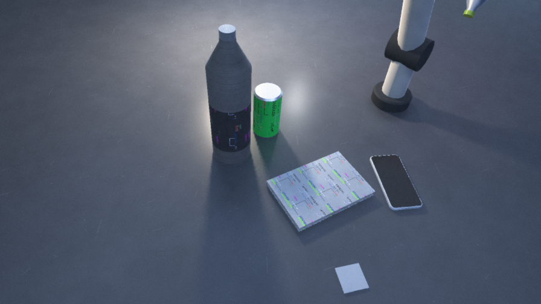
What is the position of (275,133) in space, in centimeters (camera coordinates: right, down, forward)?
(1.1, -4.5, 89.4)

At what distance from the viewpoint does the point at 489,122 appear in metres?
0.983

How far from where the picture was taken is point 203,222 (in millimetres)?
727

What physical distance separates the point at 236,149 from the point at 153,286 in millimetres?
318

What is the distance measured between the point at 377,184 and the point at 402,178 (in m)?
0.059

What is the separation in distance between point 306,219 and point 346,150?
236 millimetres

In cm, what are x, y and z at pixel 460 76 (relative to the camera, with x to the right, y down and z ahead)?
(58.5, -23.4, 112.3)

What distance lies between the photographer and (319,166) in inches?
32.48

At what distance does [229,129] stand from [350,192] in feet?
0.951

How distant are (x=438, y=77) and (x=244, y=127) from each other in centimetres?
68.9

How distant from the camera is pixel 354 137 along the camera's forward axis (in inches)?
35.98

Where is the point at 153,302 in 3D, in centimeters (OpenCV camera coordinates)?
(-19.9, 25.5, 61.7)

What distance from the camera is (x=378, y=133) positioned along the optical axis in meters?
0.931

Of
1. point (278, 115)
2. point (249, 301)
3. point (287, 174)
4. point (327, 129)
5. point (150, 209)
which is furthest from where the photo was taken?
point (327, 129)

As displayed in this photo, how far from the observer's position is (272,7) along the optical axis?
53.87 inches

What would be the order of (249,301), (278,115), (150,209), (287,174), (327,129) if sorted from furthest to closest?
1. (327,129)
2. (278,115)
3. (287,174)
4. (150,209)
5. (249,301)

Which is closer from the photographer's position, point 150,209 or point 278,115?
point 150,209

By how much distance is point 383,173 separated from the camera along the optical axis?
828 millimetres

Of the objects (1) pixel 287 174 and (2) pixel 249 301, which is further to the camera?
(1) pixel 287 174

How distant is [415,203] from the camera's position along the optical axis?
775 millimetres

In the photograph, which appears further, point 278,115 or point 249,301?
point 278,115

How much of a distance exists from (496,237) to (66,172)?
0.913m

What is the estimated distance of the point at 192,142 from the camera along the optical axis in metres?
0.874
